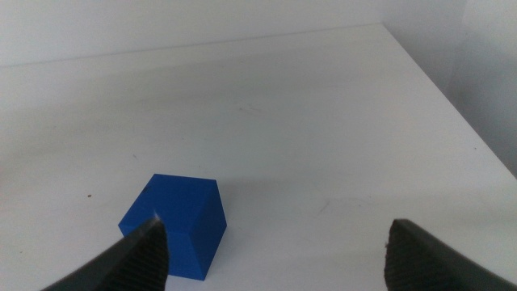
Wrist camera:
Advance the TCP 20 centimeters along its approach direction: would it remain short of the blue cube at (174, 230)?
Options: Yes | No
No
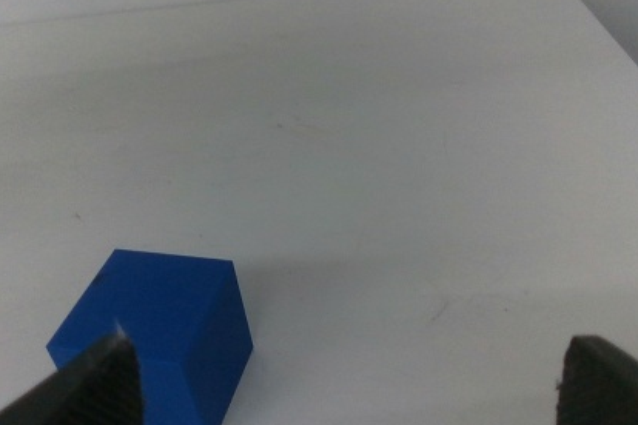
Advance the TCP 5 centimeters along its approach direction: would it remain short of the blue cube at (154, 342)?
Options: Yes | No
Yes
